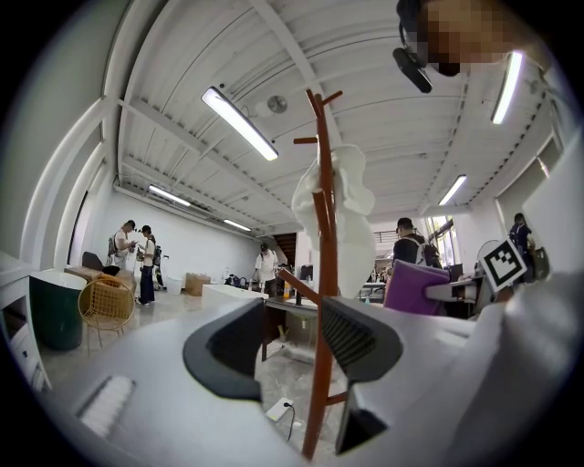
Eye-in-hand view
how far away is point <215, 179> from the camera in this shot
Round it.
Answer:
Maybe 2.7 m.
Checking: how far is point <380, 253> from my camera right now? Round it.
Answer:
I'd estimate 5.1 m.
is point <359, 171> closer than 0.2 m to the camera
Reply YES or NO.
Answer:
NO.
Which of point <211, 139> and point <398, 182> is at the greater distance from the camera?
Answer:
Point <398, 182>, it's more distant.
What's the depth to point <186, 157>? Round it.
Answer:
2.0 m.
Is point <268, 111> nearer than 2 m to the camera or not? Reply YES or NO.
Answer:
YES.
